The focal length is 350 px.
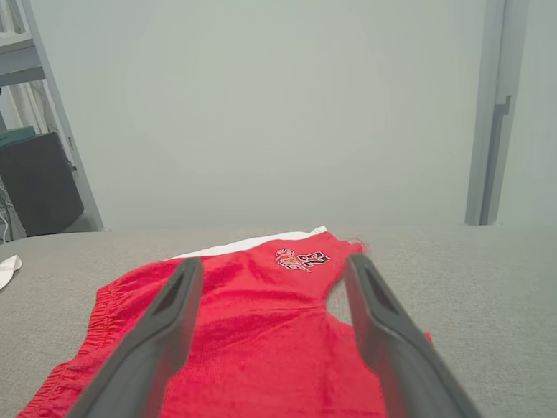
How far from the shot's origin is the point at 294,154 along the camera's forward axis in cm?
80.2

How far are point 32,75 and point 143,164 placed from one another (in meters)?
0.544

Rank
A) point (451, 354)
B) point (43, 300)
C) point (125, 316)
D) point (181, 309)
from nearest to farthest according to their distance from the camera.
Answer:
point (181, 309) → point (451, 354) → point (125, 316) → point (43, 300)

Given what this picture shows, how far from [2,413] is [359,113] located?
2.337 feet

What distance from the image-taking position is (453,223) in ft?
2.556

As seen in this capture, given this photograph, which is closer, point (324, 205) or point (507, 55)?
point (507, 55)

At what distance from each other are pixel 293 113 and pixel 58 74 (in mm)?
582

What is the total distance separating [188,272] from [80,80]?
93.5cm

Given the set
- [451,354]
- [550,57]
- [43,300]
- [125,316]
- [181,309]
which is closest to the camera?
[181,309]

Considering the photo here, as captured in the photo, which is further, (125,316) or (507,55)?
(507,55)

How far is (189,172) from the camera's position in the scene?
0.874 meters

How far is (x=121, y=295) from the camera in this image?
335 millimetres

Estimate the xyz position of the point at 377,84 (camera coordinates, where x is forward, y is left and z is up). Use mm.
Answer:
(716, -192, 243)

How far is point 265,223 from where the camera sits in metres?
0.875

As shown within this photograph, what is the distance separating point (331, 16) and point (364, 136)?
0.234 m

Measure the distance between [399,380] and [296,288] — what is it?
281 mm

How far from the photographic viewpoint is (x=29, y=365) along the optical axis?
29.9 cm

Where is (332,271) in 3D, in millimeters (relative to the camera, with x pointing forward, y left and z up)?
(370, -56, -67)

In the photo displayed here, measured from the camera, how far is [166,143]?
860 millimetres

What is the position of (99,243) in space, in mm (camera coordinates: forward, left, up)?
(551, 285, -56)

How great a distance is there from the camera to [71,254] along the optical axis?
0.520 metres

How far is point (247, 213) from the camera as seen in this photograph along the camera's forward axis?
34.76 inches
